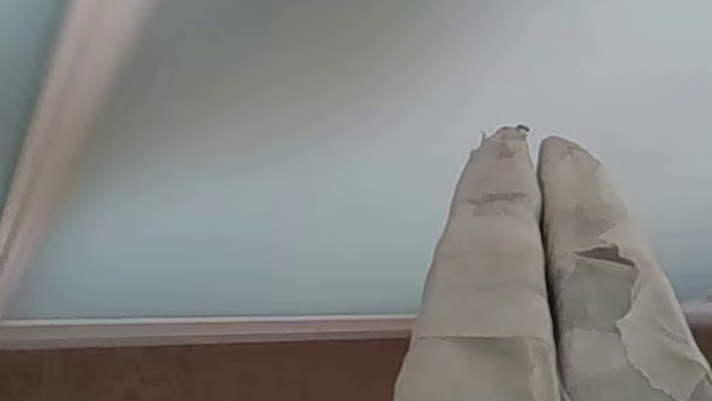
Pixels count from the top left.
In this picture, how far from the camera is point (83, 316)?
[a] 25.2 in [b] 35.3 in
b
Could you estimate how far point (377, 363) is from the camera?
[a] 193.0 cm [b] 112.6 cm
b
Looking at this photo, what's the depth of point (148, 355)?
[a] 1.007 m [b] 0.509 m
a
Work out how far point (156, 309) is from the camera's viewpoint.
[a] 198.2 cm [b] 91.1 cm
b
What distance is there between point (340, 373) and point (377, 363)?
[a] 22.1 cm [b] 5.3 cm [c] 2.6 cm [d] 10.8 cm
b
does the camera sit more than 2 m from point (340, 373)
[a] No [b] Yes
a
